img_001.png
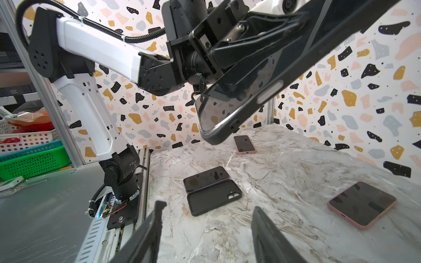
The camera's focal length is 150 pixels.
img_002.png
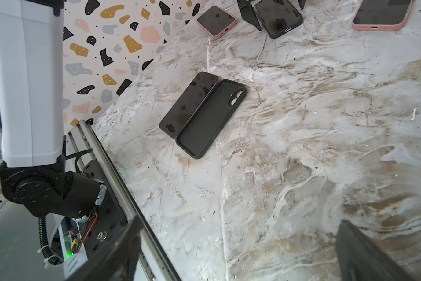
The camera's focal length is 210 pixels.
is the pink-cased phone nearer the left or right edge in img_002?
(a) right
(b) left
(a)
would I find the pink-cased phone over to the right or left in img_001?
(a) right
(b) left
(a)
